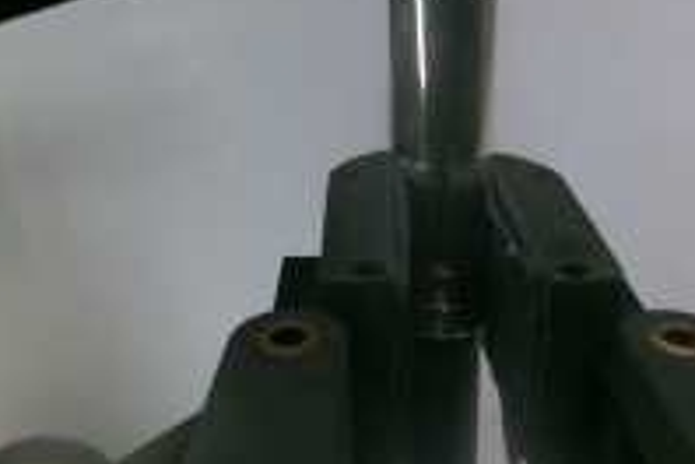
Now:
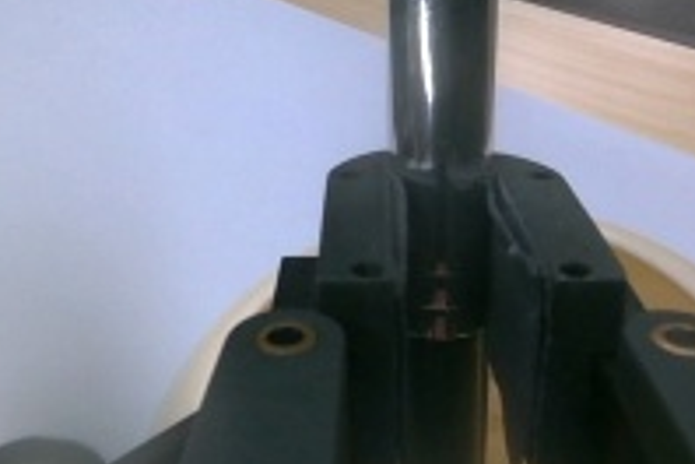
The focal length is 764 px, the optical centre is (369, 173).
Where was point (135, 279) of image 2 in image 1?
[593, 208]
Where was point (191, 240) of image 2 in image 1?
[648, 181]
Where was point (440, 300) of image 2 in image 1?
moved
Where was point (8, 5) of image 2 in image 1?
out of view
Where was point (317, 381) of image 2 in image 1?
on the gripper
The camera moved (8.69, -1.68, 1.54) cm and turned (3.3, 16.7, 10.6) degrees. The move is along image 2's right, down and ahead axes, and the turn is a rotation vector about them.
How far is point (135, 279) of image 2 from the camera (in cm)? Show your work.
Same point in image 1: (593, 208)
Lens distortion: small
Corrected for the turn = (593, 208) rotated by (-3.3, -16.7, -10.6) degrees = (372, 230)
Shift in x = 372 - 135 = 237 px
Pixels from centre = 372 - 369 = 3 px
Depth = (focal length * move right - pixels from centre * move ahead) / shift = (764 * 8.69 - 3 * 1.54) / 237 = (6639.16 - 4.62) / 237 = 6634.54 / 237 = 28.0 cm
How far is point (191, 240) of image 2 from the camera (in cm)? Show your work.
Same point in image 1: (648, 181)
Lens distortion: small
Corrected for the turn = (648, 181) rotated by (-3.3, -16.7, -10.6) degrees = (416, 195)
Shift in x = 416 - 191 = 225 px
Pixels from centre = 416 - 369 = 47 px
Depth = (focal length * move right - pixels from centre * move ahead) / shift = (764 * 8.69 - 47 * 1.54) / 225 = (6639.16 - 72.38) / 225 = 6566.78 / 225 = 29.2 cm
